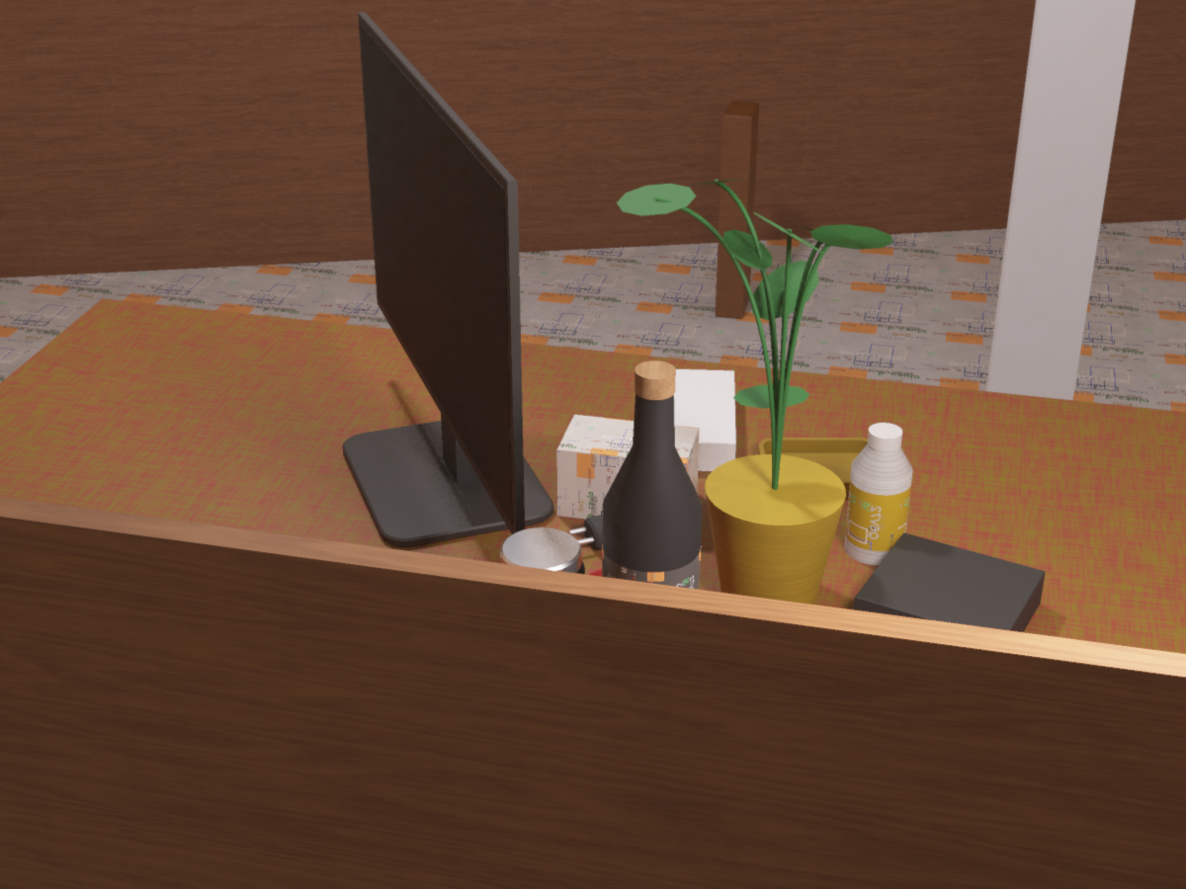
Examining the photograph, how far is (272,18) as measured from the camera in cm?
411.5

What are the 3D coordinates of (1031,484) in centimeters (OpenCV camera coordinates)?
(43.6, 4.0, 168.2)

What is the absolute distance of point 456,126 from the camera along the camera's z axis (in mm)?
1396

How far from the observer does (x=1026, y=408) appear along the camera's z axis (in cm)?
182.4

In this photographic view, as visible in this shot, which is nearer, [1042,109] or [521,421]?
[521,421]

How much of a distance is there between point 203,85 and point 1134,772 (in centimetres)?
367.6

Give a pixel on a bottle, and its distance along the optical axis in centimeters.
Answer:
(878, 496), 151.8 centimeters

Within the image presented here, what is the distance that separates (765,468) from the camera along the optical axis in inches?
58.62

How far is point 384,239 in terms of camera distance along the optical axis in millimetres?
1755

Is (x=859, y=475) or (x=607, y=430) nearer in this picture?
(x=859, y=475)

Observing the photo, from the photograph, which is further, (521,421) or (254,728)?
(521,421)

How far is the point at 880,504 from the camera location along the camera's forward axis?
152.1cm

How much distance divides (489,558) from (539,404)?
0.31 meters

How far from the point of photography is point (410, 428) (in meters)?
1.76

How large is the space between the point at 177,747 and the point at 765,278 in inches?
24.35

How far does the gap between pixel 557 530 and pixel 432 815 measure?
0.38 m

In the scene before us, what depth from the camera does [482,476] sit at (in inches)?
59.37

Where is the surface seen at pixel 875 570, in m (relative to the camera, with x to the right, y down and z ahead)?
(0.248, 0.111, 1.482)
